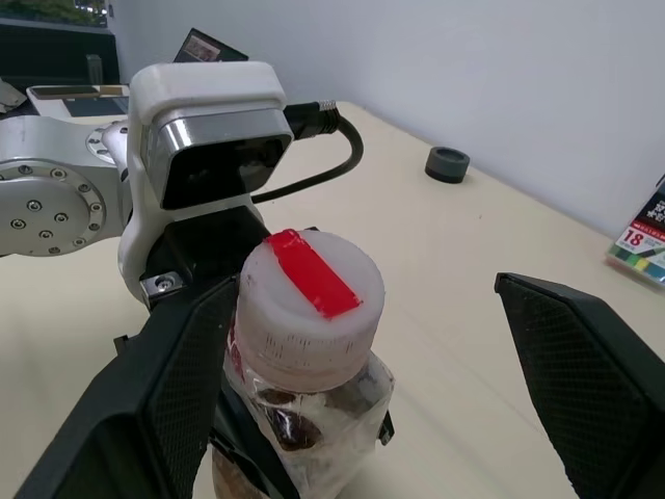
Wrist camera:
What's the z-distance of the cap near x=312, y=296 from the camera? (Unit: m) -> about 0.108 m
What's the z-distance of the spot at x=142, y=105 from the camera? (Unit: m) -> about 0.115 m
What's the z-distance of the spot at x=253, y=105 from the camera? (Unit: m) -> about 0.128 m
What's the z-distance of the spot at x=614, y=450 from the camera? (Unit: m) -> about 0.063 m
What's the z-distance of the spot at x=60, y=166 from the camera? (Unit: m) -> about 0.187 m
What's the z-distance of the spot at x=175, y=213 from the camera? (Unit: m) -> about 0.161 m
